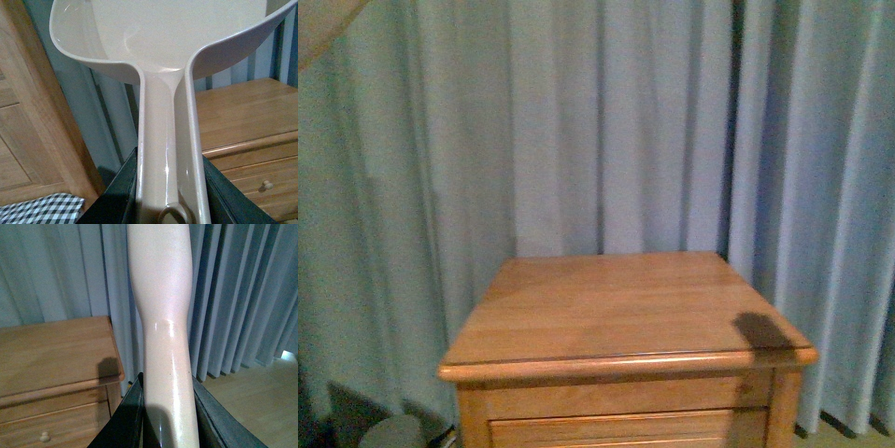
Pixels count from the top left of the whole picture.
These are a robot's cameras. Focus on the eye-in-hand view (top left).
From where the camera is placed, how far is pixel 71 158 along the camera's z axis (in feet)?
1.404

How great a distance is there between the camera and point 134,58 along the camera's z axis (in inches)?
7.38

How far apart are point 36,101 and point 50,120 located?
0.047 meters

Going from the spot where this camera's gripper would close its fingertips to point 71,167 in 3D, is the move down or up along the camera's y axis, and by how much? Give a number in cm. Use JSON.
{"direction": "down", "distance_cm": 10.4}

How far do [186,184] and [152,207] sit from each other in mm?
17

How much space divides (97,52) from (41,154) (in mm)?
347

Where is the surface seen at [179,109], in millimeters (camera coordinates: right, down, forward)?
(16, -2, 96)

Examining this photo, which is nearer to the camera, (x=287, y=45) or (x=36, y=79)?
(x=36, y=79)

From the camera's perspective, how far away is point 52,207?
432 mm

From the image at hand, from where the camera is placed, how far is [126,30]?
0.199m

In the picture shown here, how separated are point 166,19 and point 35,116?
0.342 m

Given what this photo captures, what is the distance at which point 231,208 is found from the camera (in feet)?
0.202

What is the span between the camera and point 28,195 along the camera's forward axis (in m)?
0.483

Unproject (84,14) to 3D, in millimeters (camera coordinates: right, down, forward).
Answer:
(-72, -112, 206)

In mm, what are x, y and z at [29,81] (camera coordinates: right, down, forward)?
(-231, -63, 357)

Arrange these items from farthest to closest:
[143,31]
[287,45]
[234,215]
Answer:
[287,45] → [143,31] → [234,215]

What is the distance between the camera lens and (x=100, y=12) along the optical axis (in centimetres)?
21.2

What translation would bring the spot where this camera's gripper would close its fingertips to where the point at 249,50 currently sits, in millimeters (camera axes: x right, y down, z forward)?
(51, -60, 9)

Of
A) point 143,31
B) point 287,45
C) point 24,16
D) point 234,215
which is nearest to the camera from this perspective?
point 234,215

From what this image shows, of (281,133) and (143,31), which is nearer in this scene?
(143,31)

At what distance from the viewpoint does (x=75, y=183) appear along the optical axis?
1.501 ft

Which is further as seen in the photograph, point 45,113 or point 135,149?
point 45,113

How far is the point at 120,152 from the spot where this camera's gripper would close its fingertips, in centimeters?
86.8

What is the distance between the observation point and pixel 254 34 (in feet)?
0.316

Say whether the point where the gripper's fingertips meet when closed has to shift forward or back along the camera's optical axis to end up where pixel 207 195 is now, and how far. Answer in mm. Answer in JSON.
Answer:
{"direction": "back", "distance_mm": 28}

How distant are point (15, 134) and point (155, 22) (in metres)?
0.405

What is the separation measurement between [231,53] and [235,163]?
0.482m
